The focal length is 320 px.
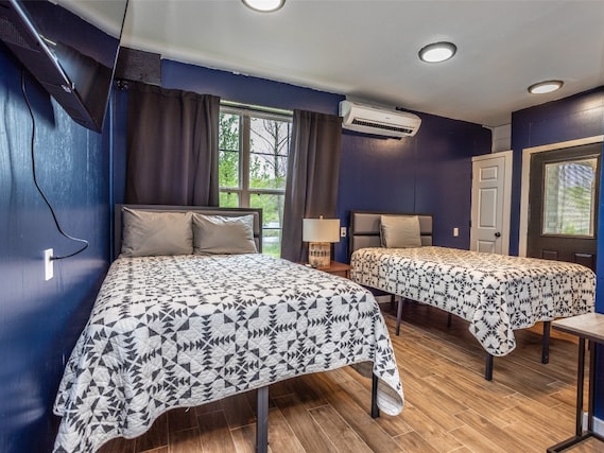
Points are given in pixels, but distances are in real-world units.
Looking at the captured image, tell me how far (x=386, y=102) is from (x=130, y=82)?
2.84m

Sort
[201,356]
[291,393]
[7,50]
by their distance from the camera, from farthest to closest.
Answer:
[291,393] → [201,356] → [7,50]

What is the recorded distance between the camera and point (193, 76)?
3.19 metres

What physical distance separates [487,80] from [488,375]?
286 cm

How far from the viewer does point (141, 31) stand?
263cm

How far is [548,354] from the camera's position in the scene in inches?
98.3

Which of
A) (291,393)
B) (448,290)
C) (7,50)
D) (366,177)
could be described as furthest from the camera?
(366,177)

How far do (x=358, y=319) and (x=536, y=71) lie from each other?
10.4 ft

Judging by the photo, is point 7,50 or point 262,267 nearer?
point 7,50

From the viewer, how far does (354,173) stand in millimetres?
4042

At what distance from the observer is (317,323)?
1.54 m

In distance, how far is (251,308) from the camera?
1.40m

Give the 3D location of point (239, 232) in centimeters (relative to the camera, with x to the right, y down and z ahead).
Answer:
(-55, 6, 288)

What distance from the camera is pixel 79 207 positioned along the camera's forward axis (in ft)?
5.82

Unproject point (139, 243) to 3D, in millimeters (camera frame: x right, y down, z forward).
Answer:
(-1292, 136, 2616)

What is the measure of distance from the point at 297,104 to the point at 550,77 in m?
2.60

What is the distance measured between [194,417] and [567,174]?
4.50 meters

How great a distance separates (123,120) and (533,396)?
383 centimetres

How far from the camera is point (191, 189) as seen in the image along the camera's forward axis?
10.4ft

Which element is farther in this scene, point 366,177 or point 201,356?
point 366,177

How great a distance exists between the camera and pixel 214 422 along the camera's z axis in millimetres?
1755

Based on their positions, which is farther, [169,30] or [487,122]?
[487,122]

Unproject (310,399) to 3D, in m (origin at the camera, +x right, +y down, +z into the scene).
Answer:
(0.05, 1.05, 1.96)
